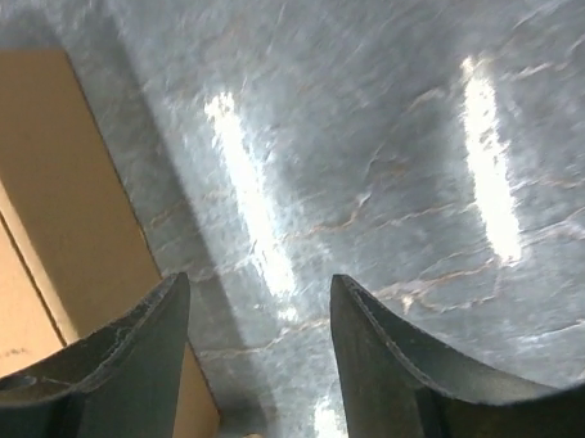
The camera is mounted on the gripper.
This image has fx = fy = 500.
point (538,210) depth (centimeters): 18
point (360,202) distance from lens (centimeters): 19
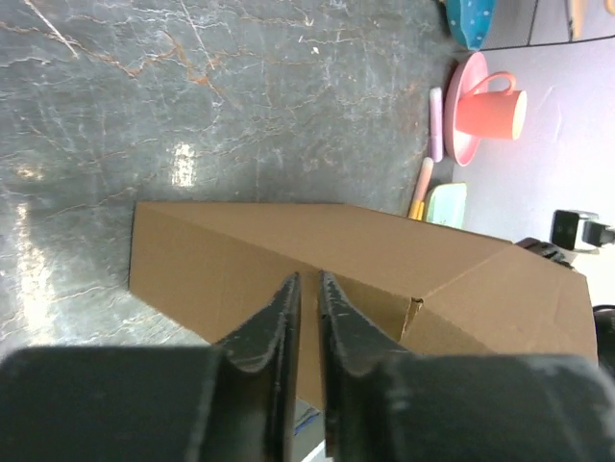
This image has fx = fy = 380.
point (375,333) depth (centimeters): 9
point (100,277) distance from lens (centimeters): 23
